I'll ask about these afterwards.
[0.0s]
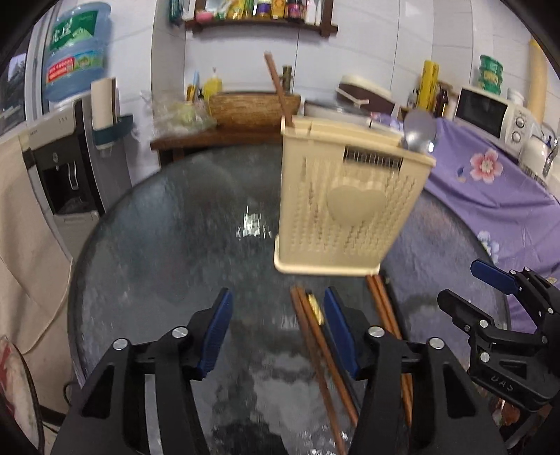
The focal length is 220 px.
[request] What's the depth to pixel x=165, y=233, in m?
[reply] As far as I can tell, pixel x=165, y=233 is 0.278 m from the camera.
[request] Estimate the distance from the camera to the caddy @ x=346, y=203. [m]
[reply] The camera depth at the caddy @ x=346, y=203 is 0.180 m.
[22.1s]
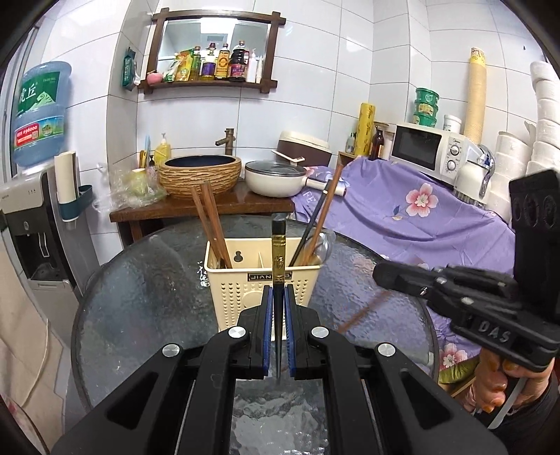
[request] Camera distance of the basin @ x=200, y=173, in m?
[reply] The distance between the camera and the basin @ x=200, y=173 comes out to 0.756 m.
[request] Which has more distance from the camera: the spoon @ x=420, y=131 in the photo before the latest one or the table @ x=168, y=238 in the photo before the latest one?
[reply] Comparing the table @ x=168, y=238 in the photo before the latest one with the spoon @ x=420, y=131 in the photo before the latest one, the object at greater depth is the table.
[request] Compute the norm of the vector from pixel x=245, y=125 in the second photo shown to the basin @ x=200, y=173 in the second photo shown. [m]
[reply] The Euclidean distance from pixel x=245, y=125 in the second photo shown to the basin @ x=200, y=173 in the second photo shown measures 0.535 m.
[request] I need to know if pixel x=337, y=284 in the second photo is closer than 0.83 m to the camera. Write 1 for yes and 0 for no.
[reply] 1
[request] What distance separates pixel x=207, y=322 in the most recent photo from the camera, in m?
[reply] The camera depth at pixel x=207, y=322 in the most recent photo is 0.337 m.
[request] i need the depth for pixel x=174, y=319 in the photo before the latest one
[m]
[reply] The camera sees pixel x=174, y=319 in the photo before the latest one at a depth of 0.186 m.
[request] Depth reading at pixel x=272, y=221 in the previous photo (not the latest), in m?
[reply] Measured from the camera, pixel x=272, y=221 in the previous photo (not the latest) is 0.319 m away.
